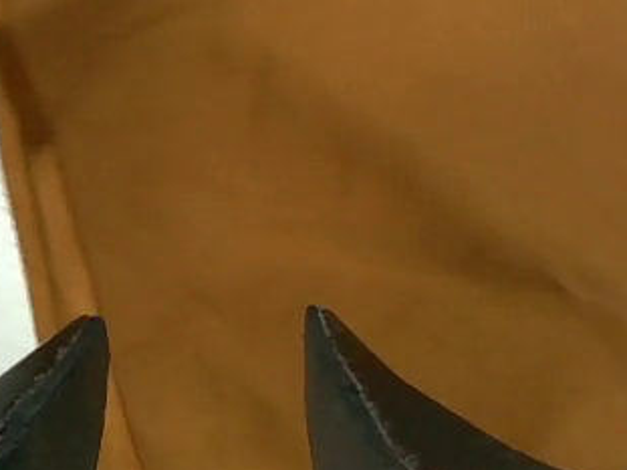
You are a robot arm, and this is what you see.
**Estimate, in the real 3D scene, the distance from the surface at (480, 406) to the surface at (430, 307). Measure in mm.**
Roughly 35 mm.

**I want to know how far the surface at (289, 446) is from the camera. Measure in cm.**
Roughly 25 cm.

